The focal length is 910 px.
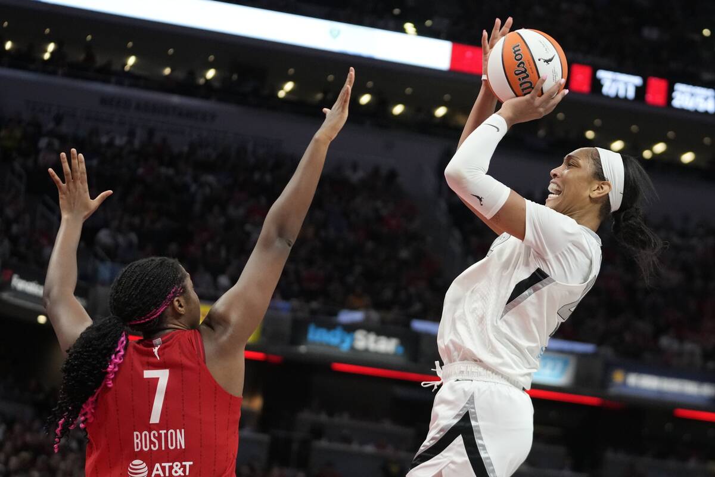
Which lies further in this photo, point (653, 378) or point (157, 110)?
point (157, 110)

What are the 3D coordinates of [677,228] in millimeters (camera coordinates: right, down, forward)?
(8600, -264, 24578)

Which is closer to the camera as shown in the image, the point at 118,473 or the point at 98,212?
the point at 118,473

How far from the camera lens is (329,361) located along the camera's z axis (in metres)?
17.5

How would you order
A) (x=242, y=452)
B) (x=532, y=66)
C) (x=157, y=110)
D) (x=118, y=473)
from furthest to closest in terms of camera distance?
(x=157, y=110), (x=242, y=452), (x=532, y=66), (x=118, y=473)

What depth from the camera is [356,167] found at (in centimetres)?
2305

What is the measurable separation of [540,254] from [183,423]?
4.98ft

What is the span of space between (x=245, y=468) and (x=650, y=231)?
12.4 meters

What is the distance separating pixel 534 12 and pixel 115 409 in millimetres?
22106

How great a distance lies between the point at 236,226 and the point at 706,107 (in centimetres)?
1141

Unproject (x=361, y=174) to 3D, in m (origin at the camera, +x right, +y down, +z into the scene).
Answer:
(0.10, -1.61, 22.97)

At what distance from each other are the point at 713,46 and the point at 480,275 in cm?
2216

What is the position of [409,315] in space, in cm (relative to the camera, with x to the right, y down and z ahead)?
(107, 158, 1872)

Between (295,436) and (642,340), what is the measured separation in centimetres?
799

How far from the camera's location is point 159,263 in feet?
9.52

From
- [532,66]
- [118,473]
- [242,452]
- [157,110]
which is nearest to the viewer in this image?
[118,473]

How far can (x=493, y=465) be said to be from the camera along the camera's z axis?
132 inches

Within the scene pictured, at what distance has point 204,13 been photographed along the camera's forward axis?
1991cm

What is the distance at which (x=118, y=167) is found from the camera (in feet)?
65.4

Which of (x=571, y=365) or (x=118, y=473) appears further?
(x=571, y=365)

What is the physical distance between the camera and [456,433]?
340cm

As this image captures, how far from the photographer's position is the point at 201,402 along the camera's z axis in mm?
2811

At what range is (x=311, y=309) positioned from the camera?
17.1 m
